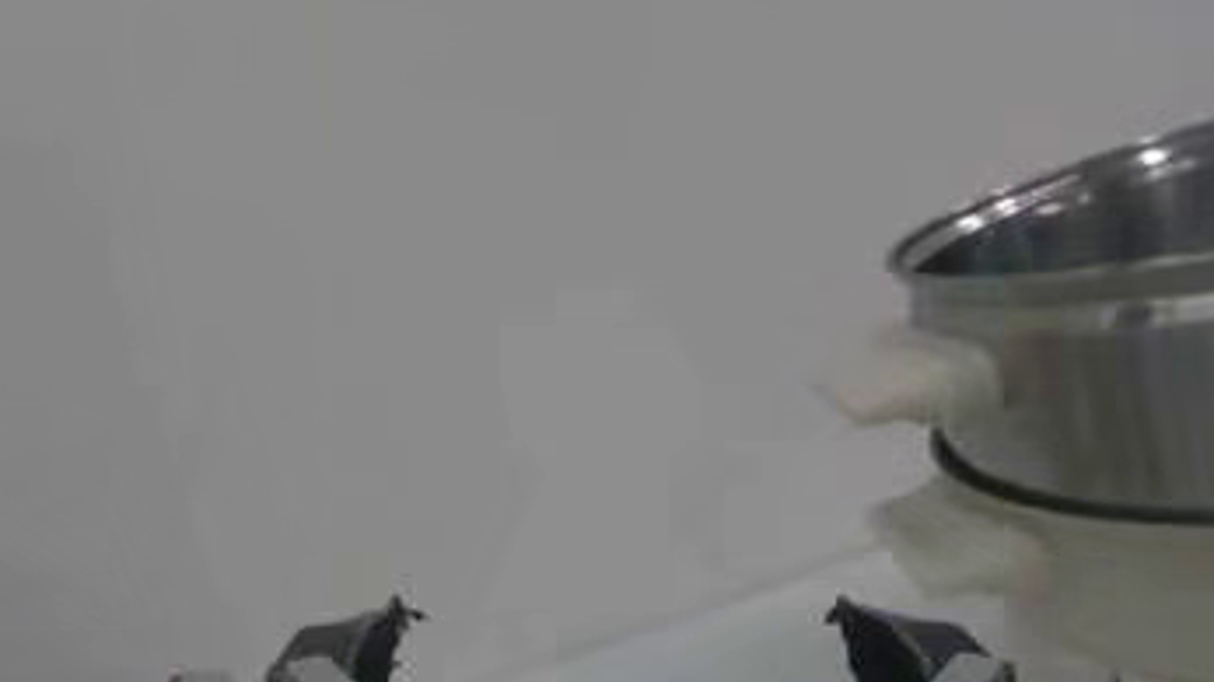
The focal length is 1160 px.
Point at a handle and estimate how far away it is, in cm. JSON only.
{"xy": [918, 375], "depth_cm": 35.8}
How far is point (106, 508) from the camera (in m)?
0.65
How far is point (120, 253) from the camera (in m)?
0.63
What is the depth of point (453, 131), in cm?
64.2
